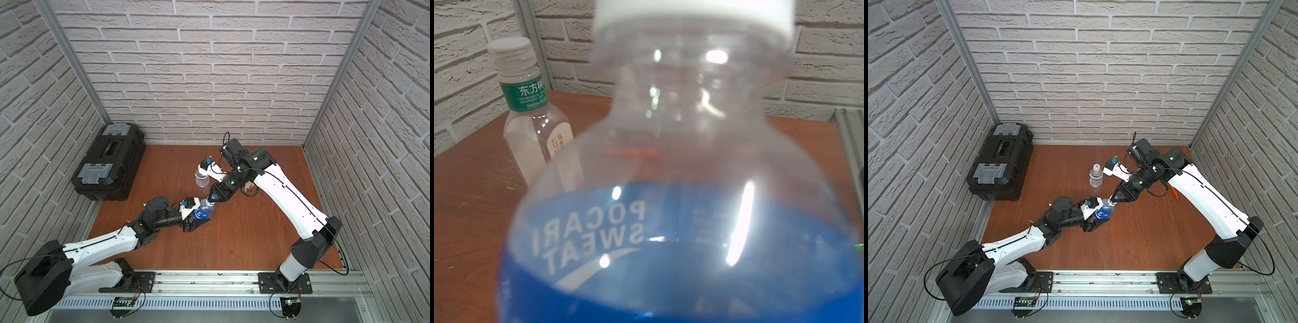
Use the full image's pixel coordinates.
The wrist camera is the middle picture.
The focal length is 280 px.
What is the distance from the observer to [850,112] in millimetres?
564

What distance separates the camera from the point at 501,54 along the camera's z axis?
0.913 feet

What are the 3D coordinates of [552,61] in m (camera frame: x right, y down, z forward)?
(-0.256, -0.244, 0.802)

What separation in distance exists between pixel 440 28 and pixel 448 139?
0.198m

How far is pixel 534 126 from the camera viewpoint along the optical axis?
0.314 m

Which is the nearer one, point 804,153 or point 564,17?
point 804,153

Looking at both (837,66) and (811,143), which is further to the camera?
(837,66)

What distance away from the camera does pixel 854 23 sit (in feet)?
1.667

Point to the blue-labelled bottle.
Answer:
(683, 308)

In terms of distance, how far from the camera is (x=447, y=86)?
61.4 cm

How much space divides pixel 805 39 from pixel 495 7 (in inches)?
26.42

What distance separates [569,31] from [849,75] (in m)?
0.634

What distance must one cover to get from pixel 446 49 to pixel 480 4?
12.8 cm

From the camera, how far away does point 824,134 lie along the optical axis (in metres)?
0.518

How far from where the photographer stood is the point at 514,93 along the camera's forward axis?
0.968ft

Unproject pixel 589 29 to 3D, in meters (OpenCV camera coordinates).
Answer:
(-0.140, -0.290, 0.725)

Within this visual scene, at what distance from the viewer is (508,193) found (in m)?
0.445

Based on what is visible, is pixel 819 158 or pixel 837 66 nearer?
pixel 819 158

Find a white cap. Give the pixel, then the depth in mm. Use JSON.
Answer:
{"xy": [511, 54], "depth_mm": 281}

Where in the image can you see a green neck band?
(525,96)
